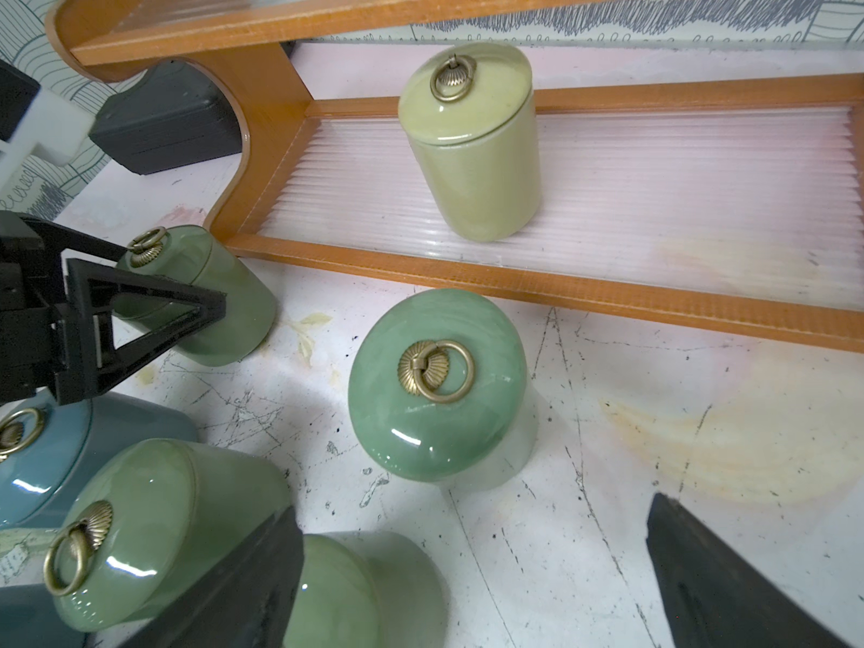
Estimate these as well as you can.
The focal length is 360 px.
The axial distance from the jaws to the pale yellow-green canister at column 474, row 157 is 6 in.
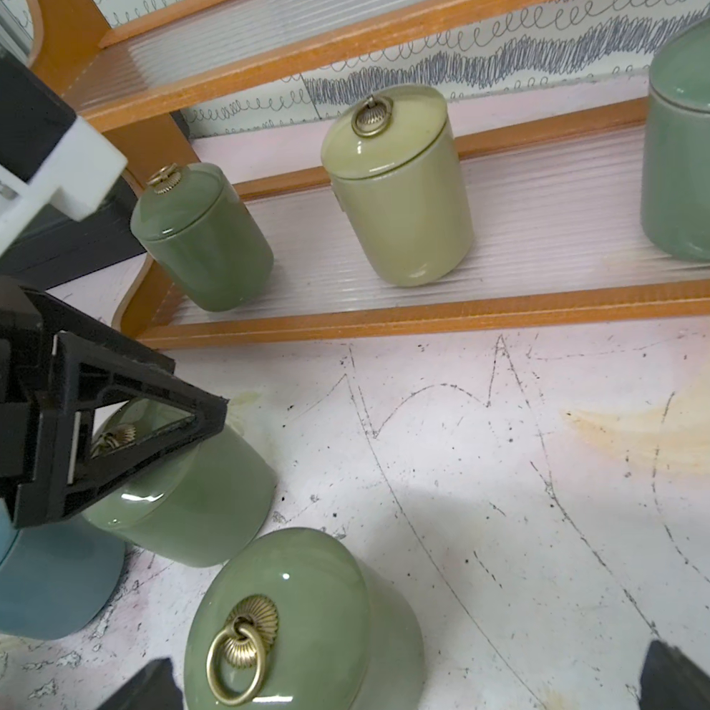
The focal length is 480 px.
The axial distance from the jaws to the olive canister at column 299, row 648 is 2 in.
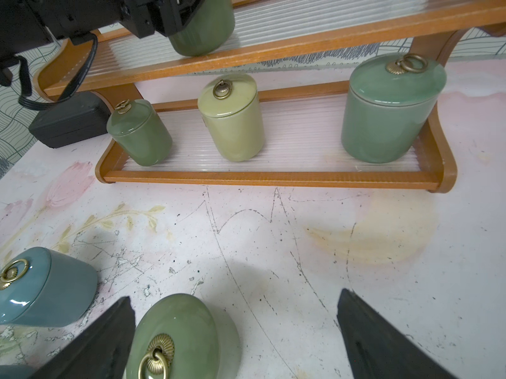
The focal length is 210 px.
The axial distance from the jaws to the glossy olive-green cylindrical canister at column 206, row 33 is 7 in.
